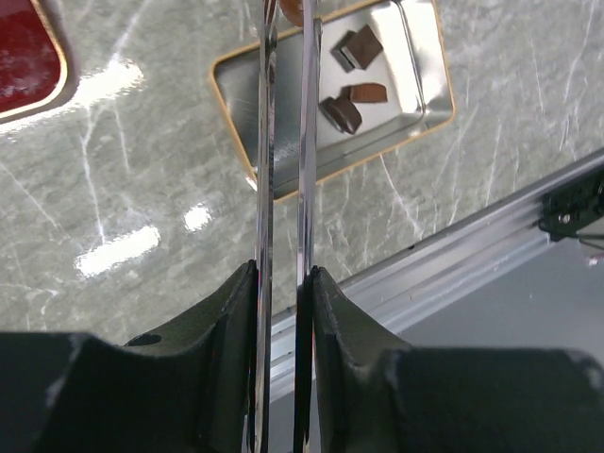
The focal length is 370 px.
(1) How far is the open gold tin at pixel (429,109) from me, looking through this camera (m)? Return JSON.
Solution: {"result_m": 0.364}
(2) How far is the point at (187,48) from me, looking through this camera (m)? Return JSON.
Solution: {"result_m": 0.293}
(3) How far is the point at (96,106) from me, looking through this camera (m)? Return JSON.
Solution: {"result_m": 0.285}
